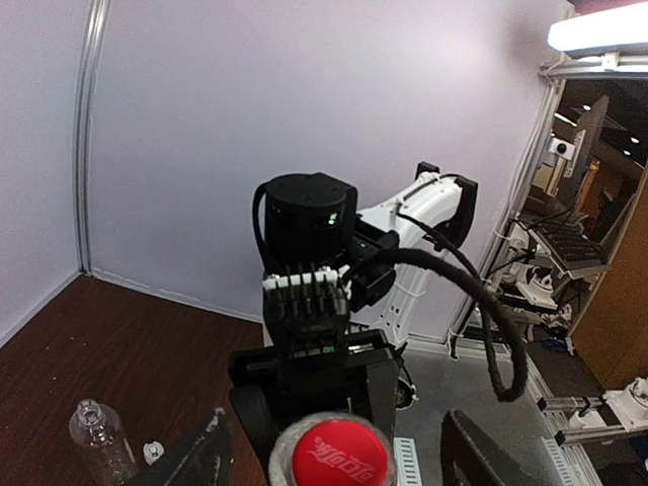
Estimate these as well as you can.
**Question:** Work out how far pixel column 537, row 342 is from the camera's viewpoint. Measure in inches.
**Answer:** The depth is 91.7 in.

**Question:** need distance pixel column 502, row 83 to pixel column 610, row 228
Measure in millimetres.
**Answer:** It's about 2672 mm.

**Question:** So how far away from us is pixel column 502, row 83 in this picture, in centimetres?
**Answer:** Depth: 59.6 cm.

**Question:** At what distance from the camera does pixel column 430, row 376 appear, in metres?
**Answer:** Somewhere near 0.732 m.

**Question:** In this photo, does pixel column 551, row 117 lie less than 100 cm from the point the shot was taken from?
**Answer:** yep

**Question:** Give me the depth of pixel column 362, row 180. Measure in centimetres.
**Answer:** I'd say 69.4 cm.

